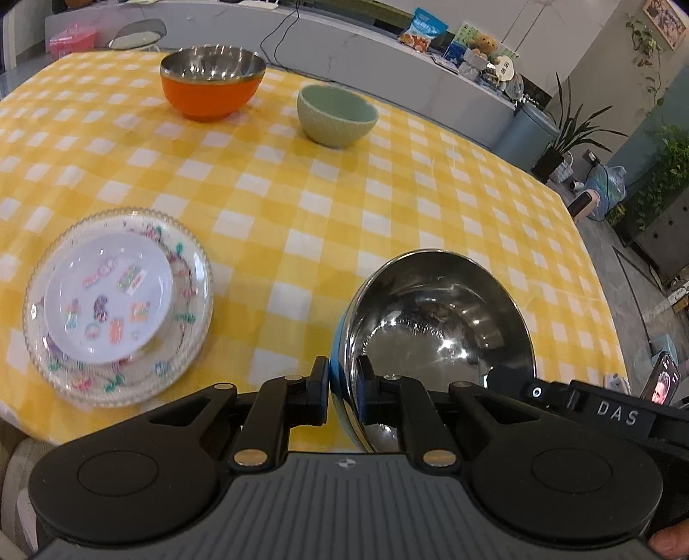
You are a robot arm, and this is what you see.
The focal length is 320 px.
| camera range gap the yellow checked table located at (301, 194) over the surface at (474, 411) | 21.7 centimetres |
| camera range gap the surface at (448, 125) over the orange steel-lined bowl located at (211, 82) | 128.0 centimetres |
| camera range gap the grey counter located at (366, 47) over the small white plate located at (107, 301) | 105.8 centimetres |
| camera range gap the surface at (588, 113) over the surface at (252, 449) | 131.4 centimetres |
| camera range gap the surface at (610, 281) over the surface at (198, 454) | 135.2 centimetres |
